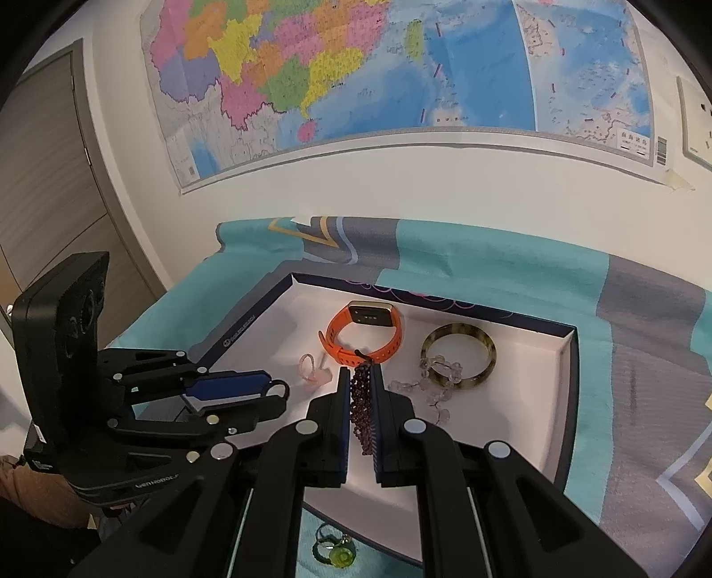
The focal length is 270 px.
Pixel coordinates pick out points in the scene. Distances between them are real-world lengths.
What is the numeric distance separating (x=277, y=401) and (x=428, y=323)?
0.146 m

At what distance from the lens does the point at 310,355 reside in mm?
246

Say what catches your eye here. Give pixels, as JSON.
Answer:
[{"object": "map", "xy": [401, 67]}, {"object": "green ring", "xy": [338, 556]}]

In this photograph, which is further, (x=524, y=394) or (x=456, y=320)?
(x=456, y=320)

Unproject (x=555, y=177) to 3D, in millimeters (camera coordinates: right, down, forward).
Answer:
(193, -127, 191)

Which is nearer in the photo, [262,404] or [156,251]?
[262,404]

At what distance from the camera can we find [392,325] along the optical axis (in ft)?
0.806

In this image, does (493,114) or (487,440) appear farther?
(493,114)

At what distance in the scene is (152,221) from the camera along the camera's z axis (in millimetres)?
875

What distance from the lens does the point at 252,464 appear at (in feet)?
0.226

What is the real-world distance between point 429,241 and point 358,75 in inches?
8.45

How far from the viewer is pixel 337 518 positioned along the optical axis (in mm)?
134

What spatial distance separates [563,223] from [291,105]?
36.1cm

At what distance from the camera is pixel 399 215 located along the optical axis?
32.4 centimetres

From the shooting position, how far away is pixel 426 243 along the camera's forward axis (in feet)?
1.000

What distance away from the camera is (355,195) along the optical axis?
1.116ft

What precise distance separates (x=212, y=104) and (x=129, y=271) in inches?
44.30

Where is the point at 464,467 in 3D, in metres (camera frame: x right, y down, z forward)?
(0.032, 0.047, 0.067)
